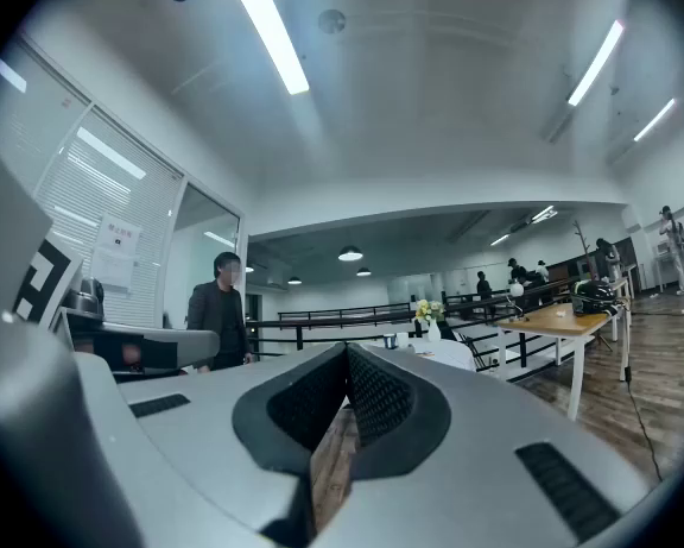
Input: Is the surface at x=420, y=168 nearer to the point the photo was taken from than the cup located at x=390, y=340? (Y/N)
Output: N
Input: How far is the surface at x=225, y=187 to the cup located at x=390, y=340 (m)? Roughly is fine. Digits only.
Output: 2.50
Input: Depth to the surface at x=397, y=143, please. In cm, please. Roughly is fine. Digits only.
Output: 217
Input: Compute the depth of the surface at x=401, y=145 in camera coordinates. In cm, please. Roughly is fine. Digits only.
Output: 215
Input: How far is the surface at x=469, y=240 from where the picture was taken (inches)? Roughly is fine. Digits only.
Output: 203
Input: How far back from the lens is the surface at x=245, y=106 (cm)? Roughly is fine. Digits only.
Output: 166
